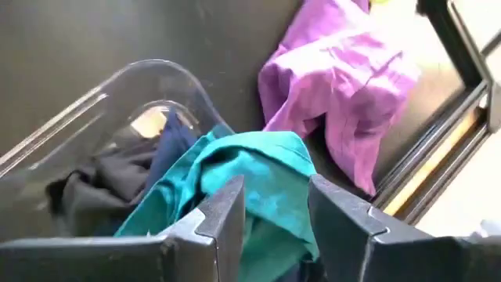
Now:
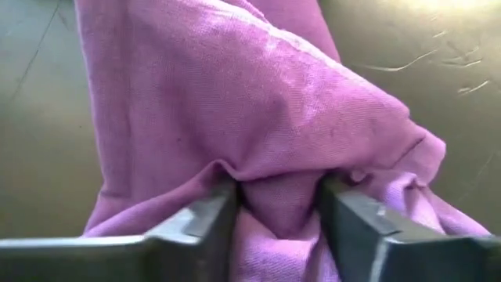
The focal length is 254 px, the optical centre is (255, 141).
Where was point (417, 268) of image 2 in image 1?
on the gripper
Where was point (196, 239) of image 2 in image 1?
on the gripper
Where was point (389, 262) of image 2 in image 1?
on the gripper
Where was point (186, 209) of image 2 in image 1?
on the gripper
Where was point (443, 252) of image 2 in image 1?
on the gripper
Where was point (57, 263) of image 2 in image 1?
on the gripper
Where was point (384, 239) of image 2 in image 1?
on the gripper
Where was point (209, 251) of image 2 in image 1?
on the gripper
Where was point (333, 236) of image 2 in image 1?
on the gripper
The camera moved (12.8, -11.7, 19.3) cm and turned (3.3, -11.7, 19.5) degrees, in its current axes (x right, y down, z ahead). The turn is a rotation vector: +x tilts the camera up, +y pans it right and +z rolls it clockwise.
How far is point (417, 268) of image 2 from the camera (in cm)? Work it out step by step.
Match in image 1: it moves with the camera, so can't triangulate
Depth by eye ≈ 4.9 cm
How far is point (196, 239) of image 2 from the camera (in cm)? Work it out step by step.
Match in image 1: it moves with the camera, so can't triangulate
Depth by eye ≈ 5.7 cm
